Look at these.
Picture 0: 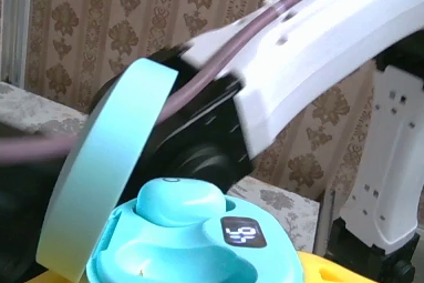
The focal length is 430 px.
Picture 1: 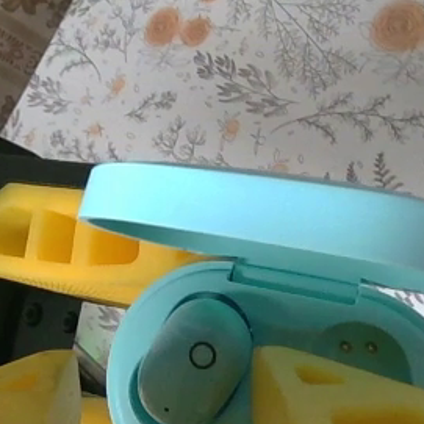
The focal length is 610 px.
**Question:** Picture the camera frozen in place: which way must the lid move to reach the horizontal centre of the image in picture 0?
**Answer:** right

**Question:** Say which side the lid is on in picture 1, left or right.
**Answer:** right

